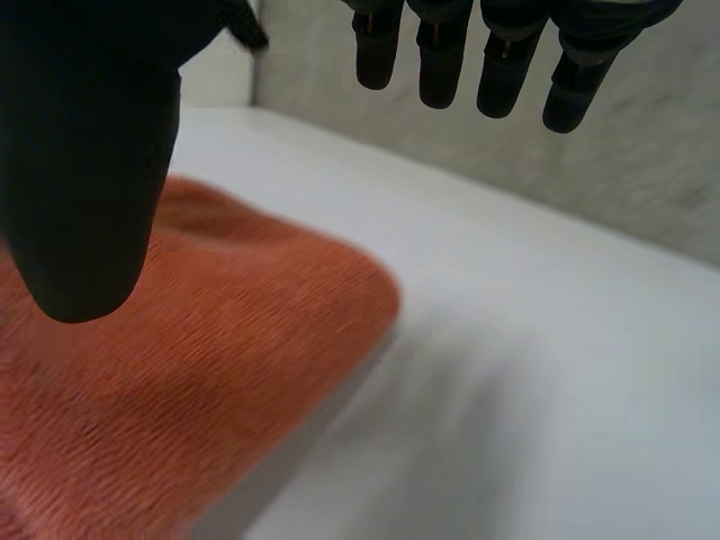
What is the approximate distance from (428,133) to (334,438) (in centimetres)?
60.4

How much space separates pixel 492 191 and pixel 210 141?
15.95 inches

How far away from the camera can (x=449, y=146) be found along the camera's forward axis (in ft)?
2.279

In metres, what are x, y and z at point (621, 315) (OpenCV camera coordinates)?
(0.215, 0.040, 0.356)

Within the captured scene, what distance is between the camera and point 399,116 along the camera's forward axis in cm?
73.3

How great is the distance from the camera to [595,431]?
0.229m

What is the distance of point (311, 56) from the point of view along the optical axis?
2.657ft

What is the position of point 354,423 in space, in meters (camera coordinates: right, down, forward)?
(-0.001, 0.073, 0.206)

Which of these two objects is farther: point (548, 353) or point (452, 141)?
point (452, 141)

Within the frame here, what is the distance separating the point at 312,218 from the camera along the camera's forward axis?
420mm

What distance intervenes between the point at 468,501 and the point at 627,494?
78 mm

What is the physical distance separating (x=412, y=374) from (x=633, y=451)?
117mm

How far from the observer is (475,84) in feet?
2.118

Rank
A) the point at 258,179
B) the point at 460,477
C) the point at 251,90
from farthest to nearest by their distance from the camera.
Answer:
the point at 251,90 > the point at 258,179 > the point at 460,477

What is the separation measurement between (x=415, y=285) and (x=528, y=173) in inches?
15.37

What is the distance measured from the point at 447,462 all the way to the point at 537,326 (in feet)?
0.500

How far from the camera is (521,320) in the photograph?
1.037ft

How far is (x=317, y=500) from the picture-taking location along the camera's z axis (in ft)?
0.557

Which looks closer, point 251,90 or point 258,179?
point 258,179

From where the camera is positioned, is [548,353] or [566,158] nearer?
[548,353]

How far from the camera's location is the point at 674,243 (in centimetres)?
54.8

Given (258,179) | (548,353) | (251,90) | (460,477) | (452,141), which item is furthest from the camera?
(251,90)

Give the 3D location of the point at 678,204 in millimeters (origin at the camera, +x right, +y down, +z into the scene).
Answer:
(393, -76, 535)
